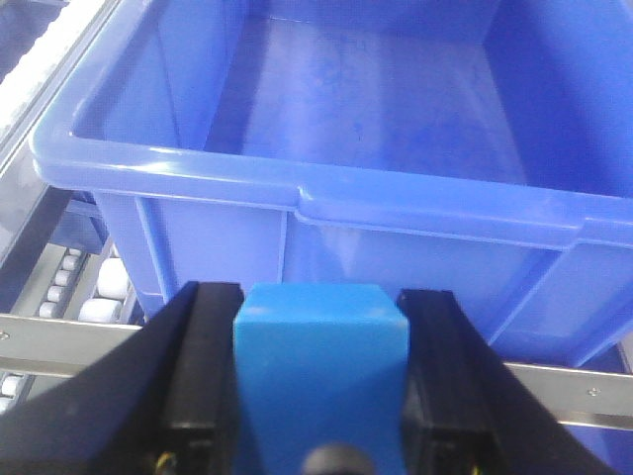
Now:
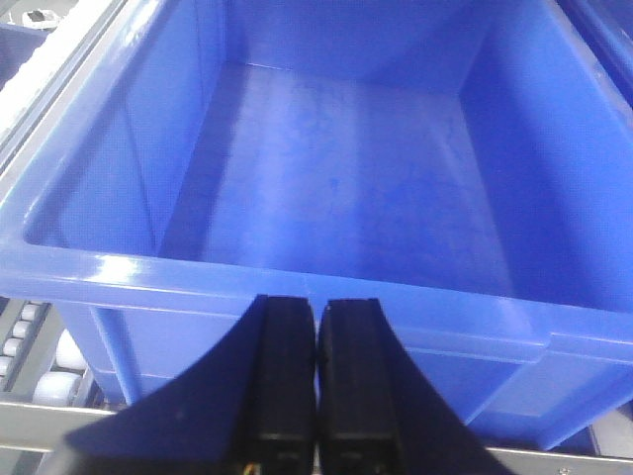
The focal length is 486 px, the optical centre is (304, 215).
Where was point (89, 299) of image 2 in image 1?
[134, 188]
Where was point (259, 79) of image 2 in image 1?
[282, 32]
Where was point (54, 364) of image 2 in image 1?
[96, 293]
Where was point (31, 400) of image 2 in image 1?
[75, 320]
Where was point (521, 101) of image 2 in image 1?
[548, 37]
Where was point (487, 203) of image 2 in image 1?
[513, 145]
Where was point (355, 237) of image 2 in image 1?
hidden
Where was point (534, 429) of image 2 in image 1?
[564, 349]
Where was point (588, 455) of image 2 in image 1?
[619, 373]
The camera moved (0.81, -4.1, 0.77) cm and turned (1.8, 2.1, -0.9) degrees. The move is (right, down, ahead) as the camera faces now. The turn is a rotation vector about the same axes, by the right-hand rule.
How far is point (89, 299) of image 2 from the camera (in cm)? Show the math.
Match in image 1: (134, 188)
Lens distortion: small
Corrected for the turn = (134, 188) rotated by (-1.8, -2.1, 0.9) degrees = (114, 200)
Disparity in y = 200 − 299 = -99 px
Pixels from centre = 200 − 215 = -15 px
Depth = (focal length × move down − pixels from centre × move ahead) / disparity = (486 × (-4.1) − (-15) × 0.77) / (-99) = (-1992.6 − (-11.55)) / (-99) = -1981.05 / (-99) = 20.0 cm
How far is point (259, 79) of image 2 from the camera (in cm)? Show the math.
Match in image 1: (282, 32)
Lens distortion: small
Corrected for the turn = (282, 32) rotated by (-1.8, -2.1, 0.9) degrees = (267, 48)
Disparity in y = 48 − 79 = -31 px
Pixels from centre = 48 − 215 = -167 px
Depth = (focal length × move down − pixels from centre × move ahead) / disparity = (486 × (-4.1) − (-167) × 0.77) / (-31) = (-1992.6 − (-128.59)) / (-31) = -1864.01 / (-31) = 60.1 cm
